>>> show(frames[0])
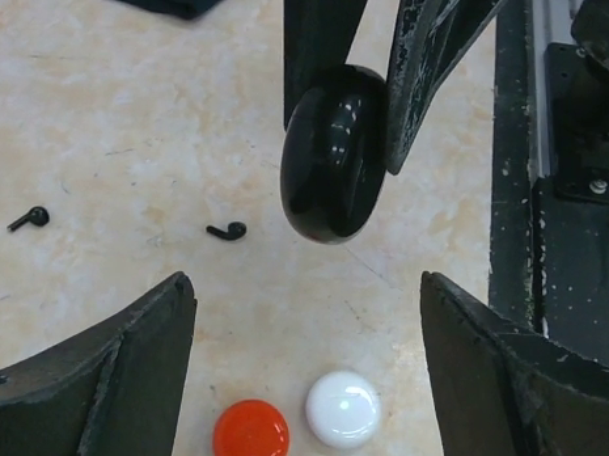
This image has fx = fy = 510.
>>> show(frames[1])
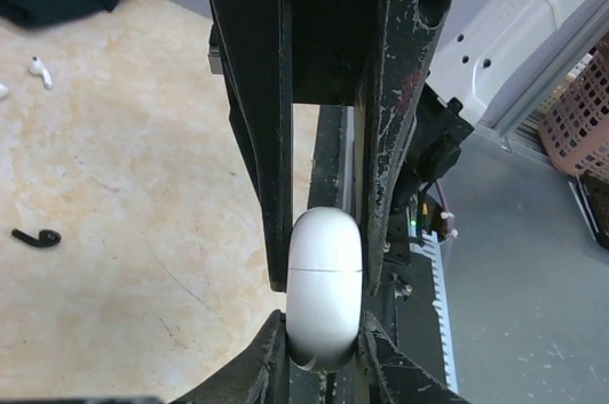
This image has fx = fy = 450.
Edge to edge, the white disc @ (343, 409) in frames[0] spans 0.05 metres.
